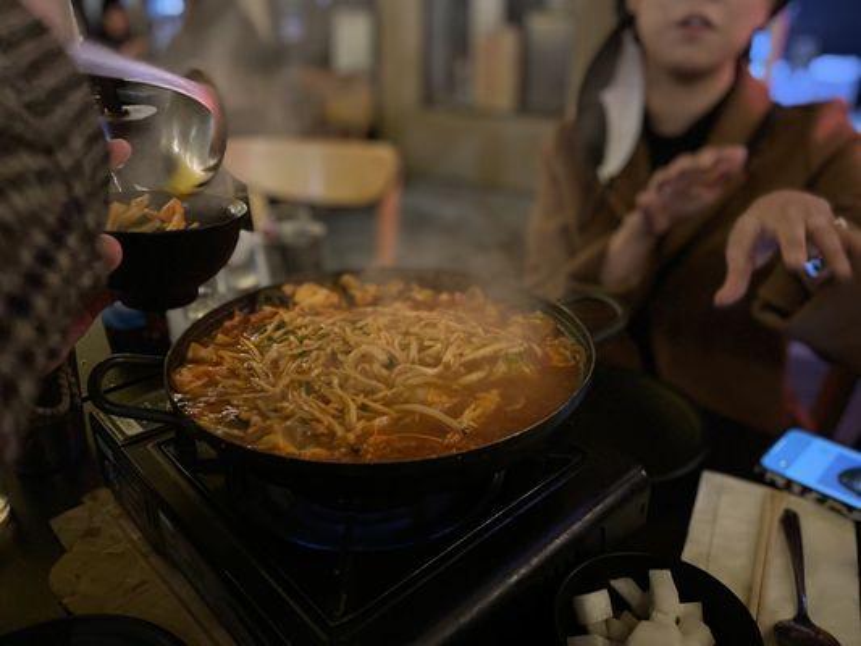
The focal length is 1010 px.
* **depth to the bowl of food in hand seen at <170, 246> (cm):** 71.7
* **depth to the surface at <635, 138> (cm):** 127.3
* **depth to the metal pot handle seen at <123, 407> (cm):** 68.8
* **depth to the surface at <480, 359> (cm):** 83.2
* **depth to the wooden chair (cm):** 181.4
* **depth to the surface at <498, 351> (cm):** 83.1
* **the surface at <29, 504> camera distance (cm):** 83.2
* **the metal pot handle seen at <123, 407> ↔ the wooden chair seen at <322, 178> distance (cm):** 117.0
